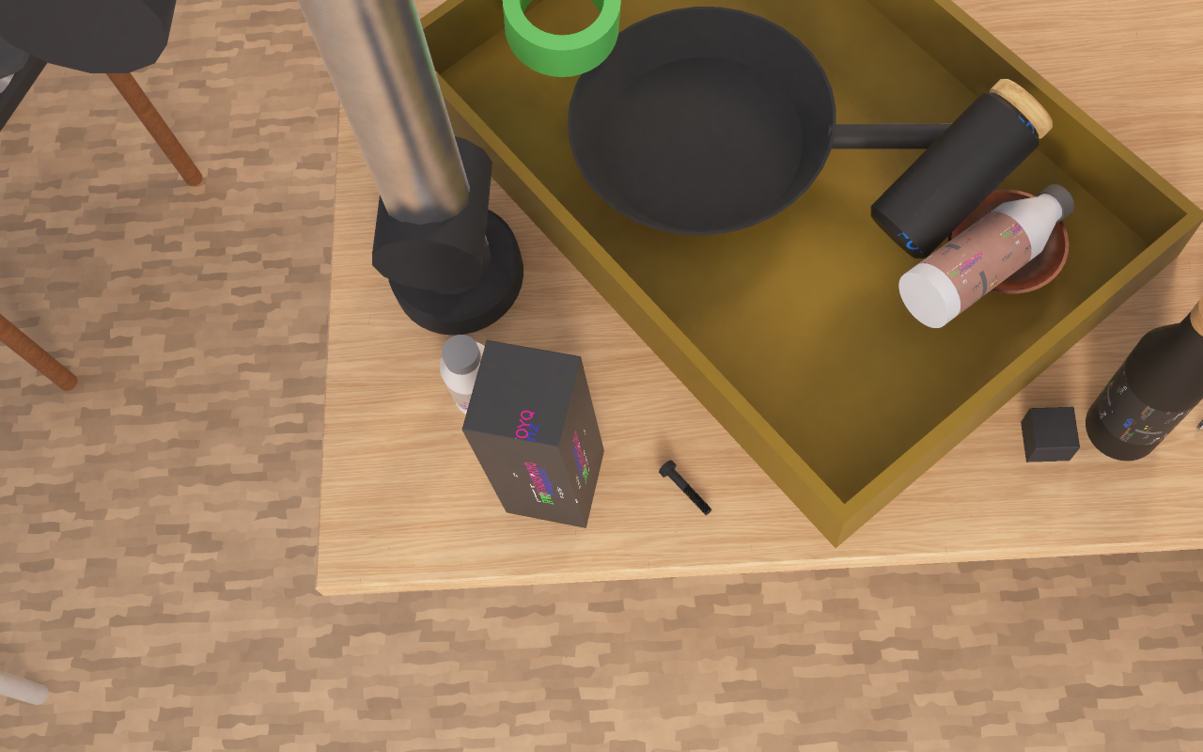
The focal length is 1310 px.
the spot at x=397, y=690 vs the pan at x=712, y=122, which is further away The spot at x=397, y=690.
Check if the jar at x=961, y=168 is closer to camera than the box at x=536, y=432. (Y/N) N.
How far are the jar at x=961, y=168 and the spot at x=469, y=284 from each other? 0.412 metres.
